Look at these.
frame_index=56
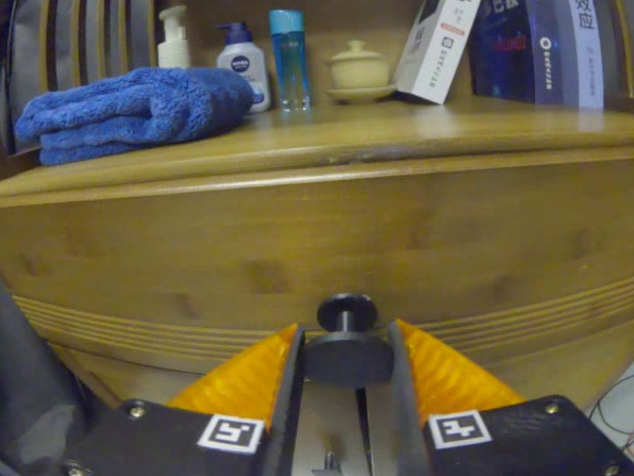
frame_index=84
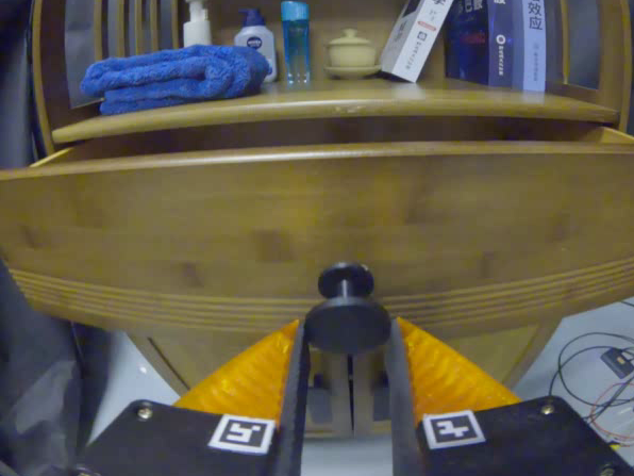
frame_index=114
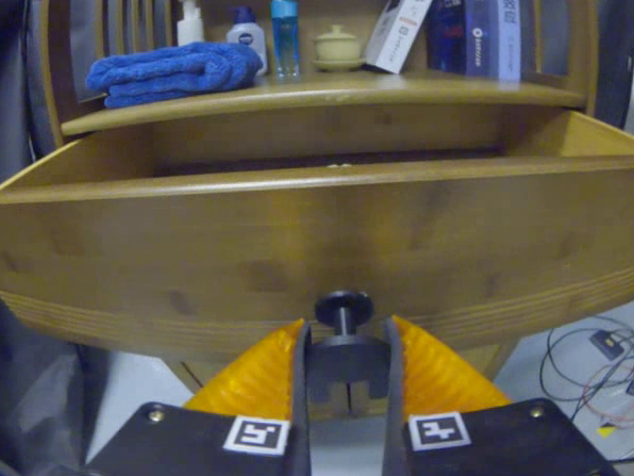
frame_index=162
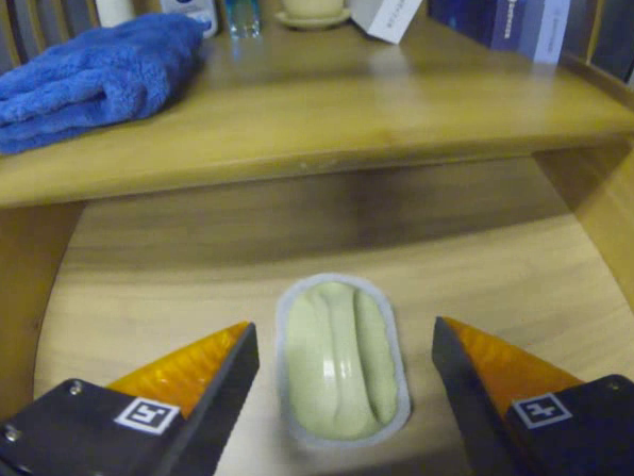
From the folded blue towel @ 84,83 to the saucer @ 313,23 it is 25 centimeters.
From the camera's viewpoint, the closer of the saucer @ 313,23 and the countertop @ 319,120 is the countertop.
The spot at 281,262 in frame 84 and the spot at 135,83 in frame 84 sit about 25 centimeters from each other.
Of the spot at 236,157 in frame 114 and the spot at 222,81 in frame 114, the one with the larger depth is the spot at 236,157 in frame 114.
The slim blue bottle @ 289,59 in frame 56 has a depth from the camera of 35 centimeters.
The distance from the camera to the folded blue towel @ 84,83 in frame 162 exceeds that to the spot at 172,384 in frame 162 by 6 centimeters.
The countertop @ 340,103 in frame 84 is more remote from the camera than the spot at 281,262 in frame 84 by 6 centimeters.
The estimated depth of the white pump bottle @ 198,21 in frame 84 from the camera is 41 centimeters.
